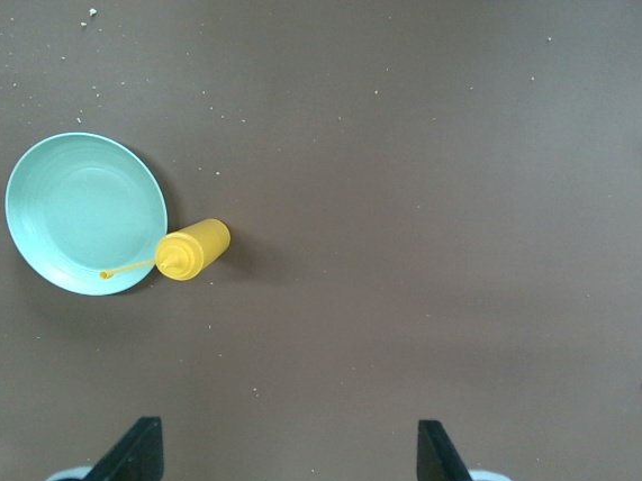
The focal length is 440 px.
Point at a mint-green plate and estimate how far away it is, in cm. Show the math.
Pixel: (87, 214)
Edges: (57, 284), (112, 141)
Size in pixels = √((112 − 57)² + (284 − 141)²) = 153 px
Real size ≈ 19.6 cm
Depth = focal length × real size / size in pixels = 440 × 19.6 / 153 = 56.4 cm
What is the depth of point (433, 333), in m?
0.584
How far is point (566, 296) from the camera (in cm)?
57.1
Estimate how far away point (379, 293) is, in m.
0.572
